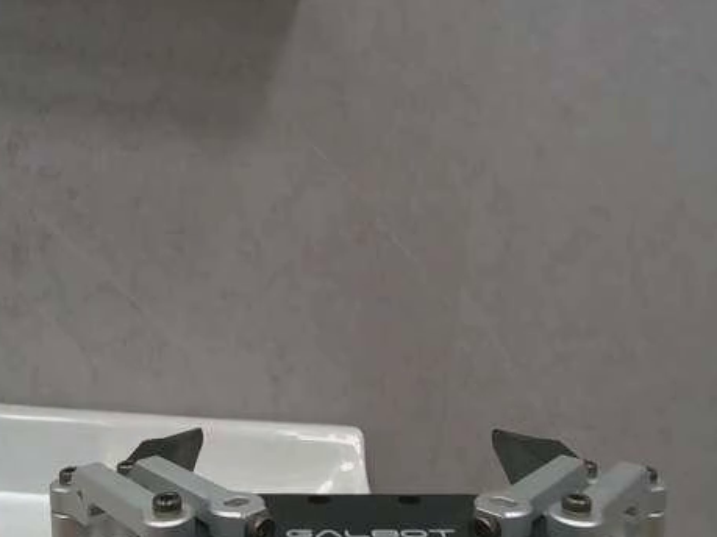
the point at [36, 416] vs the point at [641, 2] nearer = point at [36, 416]
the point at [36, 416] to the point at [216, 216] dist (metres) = 0.22
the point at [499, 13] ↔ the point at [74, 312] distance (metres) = 0.44
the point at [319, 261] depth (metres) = 0.53
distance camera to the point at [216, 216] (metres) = 0.51
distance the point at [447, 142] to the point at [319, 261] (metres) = 0.15
